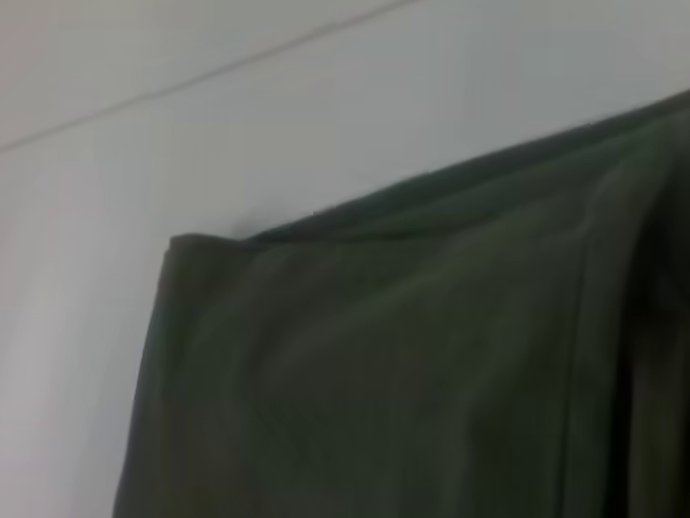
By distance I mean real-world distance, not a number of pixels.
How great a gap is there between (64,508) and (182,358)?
0.11 metres

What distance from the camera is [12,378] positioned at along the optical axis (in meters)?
0.53

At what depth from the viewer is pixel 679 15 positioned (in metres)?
0.30

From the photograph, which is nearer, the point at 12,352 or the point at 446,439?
the point at 446,439

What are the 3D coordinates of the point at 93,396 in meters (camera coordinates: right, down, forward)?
(-0.133, 0.073, 0.462)

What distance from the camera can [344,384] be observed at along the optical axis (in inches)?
13.41

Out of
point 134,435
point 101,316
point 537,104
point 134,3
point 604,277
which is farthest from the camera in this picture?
point 134,3

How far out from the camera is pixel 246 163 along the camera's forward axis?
43.9cm

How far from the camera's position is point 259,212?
0.42 meters

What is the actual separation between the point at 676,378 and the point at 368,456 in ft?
0.38

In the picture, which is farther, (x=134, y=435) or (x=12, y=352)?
(x=12, y=352)

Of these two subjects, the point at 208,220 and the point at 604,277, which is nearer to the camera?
the point at 604,277

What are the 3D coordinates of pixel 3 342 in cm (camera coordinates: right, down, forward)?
(-21.2, 5.2, 54.7)

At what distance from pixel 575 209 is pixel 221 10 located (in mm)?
280

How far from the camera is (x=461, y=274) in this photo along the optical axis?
320 mm

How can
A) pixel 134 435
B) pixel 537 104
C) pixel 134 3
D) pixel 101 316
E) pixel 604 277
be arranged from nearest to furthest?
1. pixel 604 277
2. pixel 537 104
3. pixel 134 435
4. pixel 101 316
5. pixel 134 3

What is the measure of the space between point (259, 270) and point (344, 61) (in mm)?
107

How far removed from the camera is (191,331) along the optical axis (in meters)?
0.41

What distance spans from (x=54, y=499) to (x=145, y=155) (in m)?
0.20

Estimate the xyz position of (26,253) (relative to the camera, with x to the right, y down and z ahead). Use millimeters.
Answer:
(-204, -4, 563)

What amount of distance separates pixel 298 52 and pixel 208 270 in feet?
0.39

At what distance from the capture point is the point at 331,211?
15.15 inches

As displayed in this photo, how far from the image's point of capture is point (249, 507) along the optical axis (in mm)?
355
